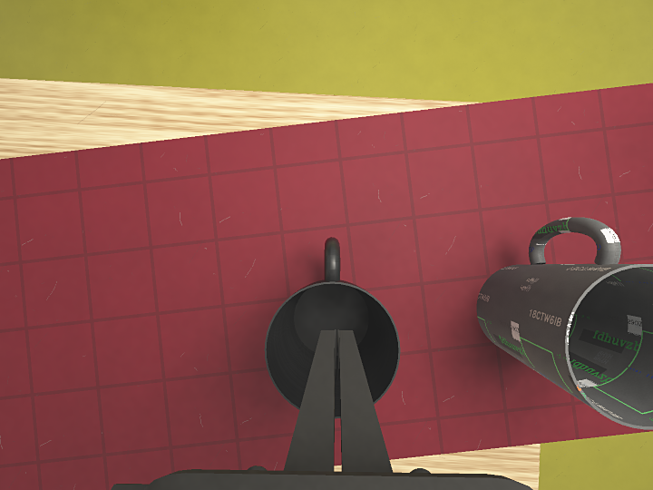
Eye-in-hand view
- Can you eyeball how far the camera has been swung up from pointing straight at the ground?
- approx. 1 degree
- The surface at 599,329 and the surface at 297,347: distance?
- approx. 0.22 metres
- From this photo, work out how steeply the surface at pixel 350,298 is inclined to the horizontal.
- approx. 0 degrees
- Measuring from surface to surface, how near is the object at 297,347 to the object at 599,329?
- approx. 0.08 metres
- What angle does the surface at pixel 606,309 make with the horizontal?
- approx. 87 degrees
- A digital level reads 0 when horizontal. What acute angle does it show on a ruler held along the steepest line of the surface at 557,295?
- approx. 88 degrees
